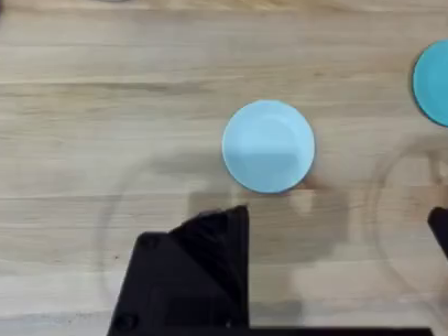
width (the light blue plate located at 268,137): 11 centimeters.
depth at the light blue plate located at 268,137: 50 centimeters.
